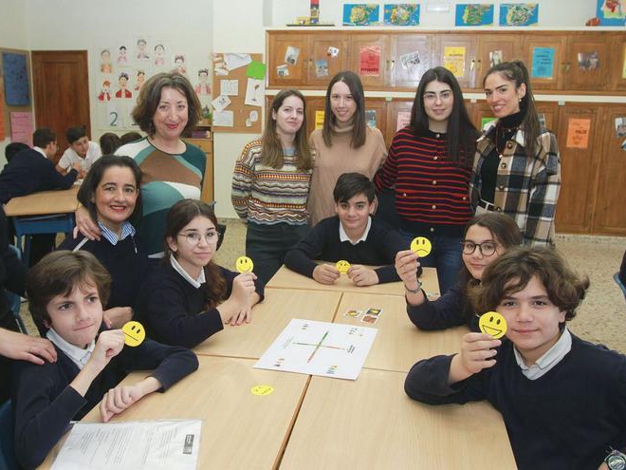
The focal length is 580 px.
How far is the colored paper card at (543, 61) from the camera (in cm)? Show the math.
Edges: (543, 47), (543, 78)
Actual size ≈ 36.4 cm
Apparent size = 78 - 47 = 31 px
Depth = focal length * actual size / apparent size = 580 * 36.4 / 31 = 681.0 cm
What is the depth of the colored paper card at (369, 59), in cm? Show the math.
Edges: (370, 45), (370, 76)
Actual size ≈ 36.5 cm
Apparent size = 76 - 45 = 31 px
Depth = focal length * actual size / apparent size = 580 * 36.5 / 31 = 682.9 cm
